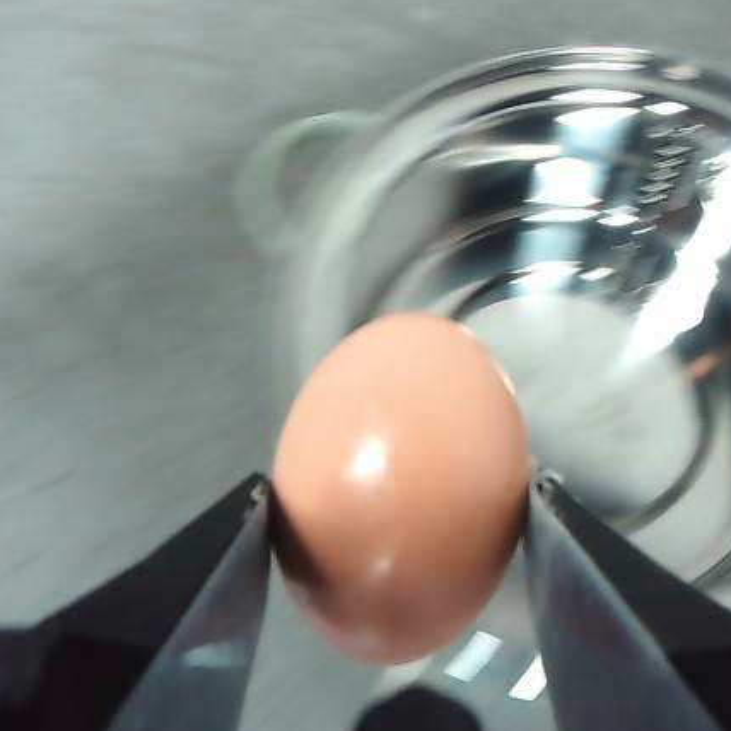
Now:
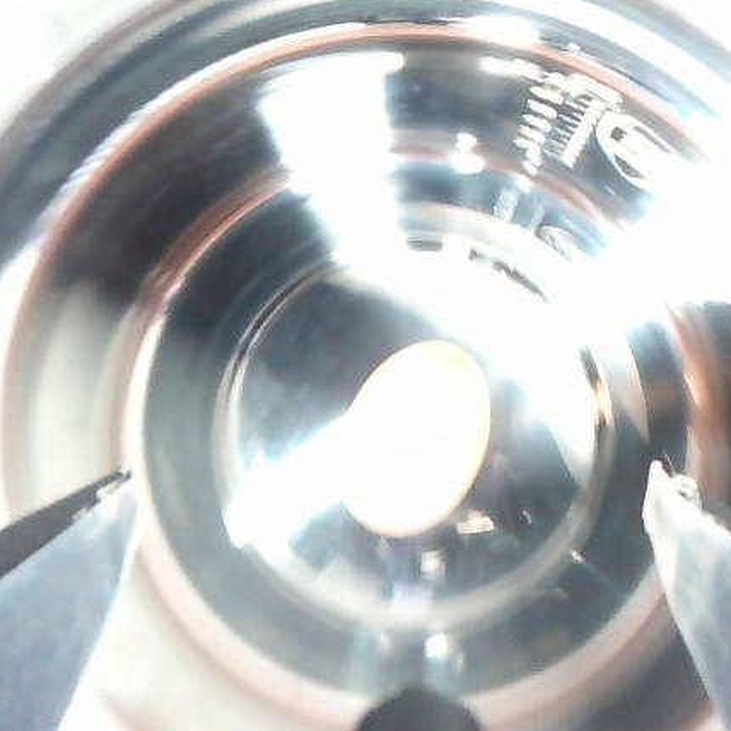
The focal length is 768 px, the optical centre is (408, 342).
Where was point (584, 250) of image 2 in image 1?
[678, 259]
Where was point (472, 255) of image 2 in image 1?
[591, 277]
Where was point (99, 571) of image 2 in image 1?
on the gripper
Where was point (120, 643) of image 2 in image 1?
on the gripper
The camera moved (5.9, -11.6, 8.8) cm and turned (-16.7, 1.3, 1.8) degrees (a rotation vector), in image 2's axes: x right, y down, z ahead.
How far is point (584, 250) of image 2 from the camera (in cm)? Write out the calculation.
In image 1: (678, 259)
Lens distortion: small
Corrected for the turn = (678, 259) rotated by (16.7, -1.3, -1.8) degrees = (673, 11)
Disparity in y = 11 − 250 = -239 px
Pixels from centre = 11 − 342 = -331 px
Depth = (focal length × move down − pixels from centre × move ahead) / disparity = (768 × (-11.6) − (-331) × 8.8) / (-239) = (-8908.8 − (-2912.8)) / (-239) = -5996 / (-239) = 25.1 cm
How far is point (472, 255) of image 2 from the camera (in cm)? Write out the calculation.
In image 1: (591, 277)
Lens distortion: small
Corrected for the turn = (591, 277) rotated by (16.7, -1.3, -1.8) degrees = (579, 34)
Disparity in y = 34 − 255 = -221 px
Pixels from centre = 34 − 342 = -308 px
Depth = (focal length × move down − pixels from centre × move ahead) / disparity = (768 × (-11.6) − (-308) × 8.8) / (-221) = (-8908.8 − (-2710.4)) / (-221) = -6198.4 / (-221) = 28.0 cm
